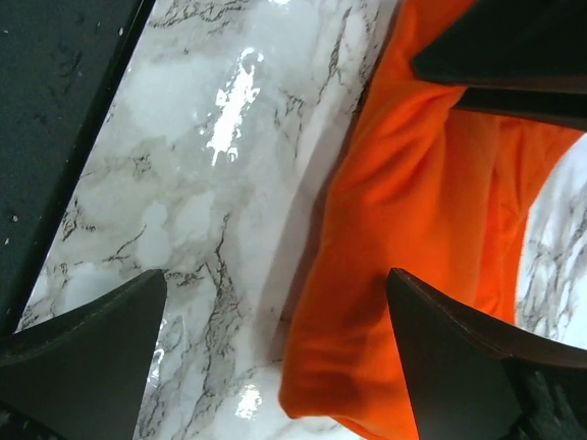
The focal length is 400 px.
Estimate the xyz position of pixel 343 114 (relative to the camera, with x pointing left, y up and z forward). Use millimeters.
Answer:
(-25, 51, 196)

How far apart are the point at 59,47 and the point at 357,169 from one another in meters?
0.122

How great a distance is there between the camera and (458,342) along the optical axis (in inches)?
3.37

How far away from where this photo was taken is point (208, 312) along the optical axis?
0.595ft

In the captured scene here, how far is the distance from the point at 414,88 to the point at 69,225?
0.492ft

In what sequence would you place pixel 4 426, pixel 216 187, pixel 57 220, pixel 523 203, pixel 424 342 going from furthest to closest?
pixel 523 203, pixel 216 187, pixel 57 220, pixel 424 342, pixel 4 426

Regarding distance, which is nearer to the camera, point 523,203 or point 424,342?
point 424,342

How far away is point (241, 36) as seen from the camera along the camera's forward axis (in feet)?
0.561

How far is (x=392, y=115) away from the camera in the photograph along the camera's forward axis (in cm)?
16.6

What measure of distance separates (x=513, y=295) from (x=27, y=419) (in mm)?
239

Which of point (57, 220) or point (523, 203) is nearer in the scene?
point (57, 220)

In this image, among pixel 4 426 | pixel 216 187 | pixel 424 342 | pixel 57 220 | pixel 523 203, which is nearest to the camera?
pixel 4 426

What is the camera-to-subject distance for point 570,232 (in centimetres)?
28.1

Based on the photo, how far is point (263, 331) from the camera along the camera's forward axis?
0.636 feet

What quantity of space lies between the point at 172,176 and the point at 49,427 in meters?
0.108

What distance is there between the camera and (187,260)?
0.572 ft

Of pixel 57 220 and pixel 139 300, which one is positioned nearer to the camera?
pixel 139 300

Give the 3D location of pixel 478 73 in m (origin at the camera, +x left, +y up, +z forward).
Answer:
(-0.071, 0.056, 0.153)

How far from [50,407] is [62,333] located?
16 millimetres

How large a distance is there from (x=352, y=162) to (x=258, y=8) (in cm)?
7.8

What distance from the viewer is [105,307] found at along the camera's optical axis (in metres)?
0.105

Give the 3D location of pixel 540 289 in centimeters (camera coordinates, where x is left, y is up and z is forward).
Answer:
(-17.2, -4.9, 27.6)

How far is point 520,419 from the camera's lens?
0.062 metres
